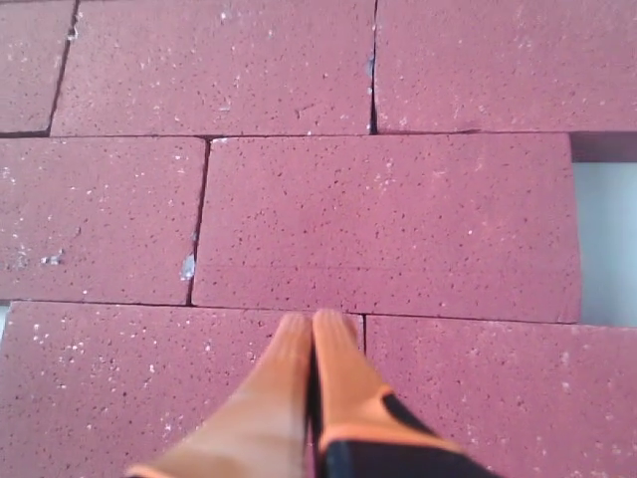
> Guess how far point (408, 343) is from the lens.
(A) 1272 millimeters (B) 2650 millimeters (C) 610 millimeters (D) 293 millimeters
D
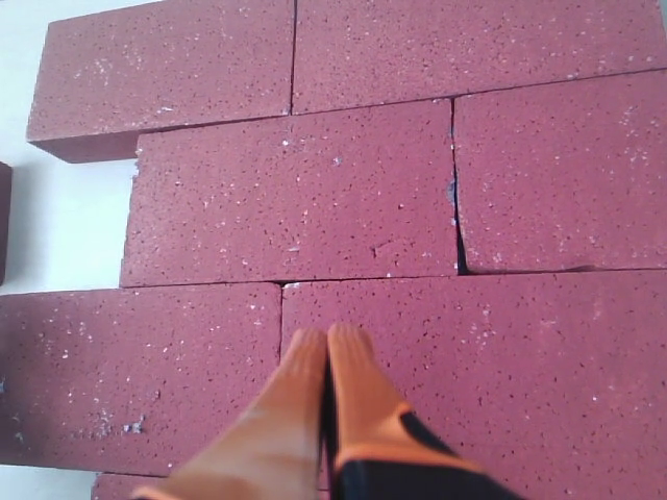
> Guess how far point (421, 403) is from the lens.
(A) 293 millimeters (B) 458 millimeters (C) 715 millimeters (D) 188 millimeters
A
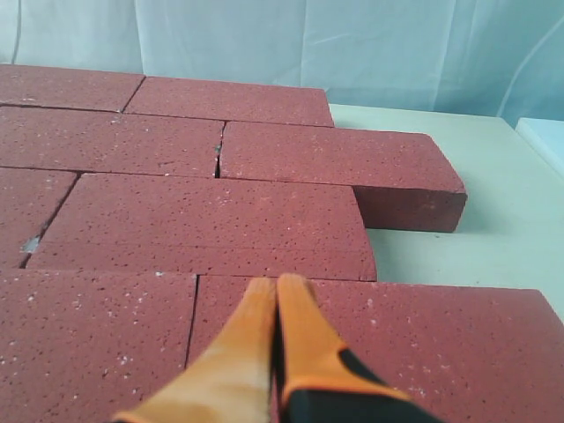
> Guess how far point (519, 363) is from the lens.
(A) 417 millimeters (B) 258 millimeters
B
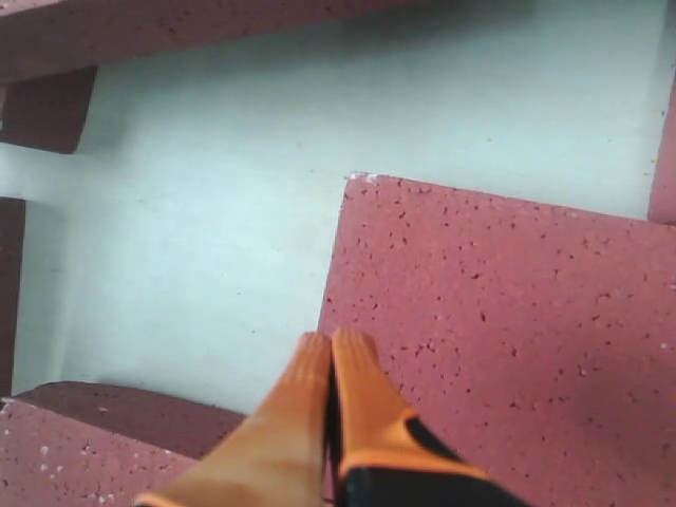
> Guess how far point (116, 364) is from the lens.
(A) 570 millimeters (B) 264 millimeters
B
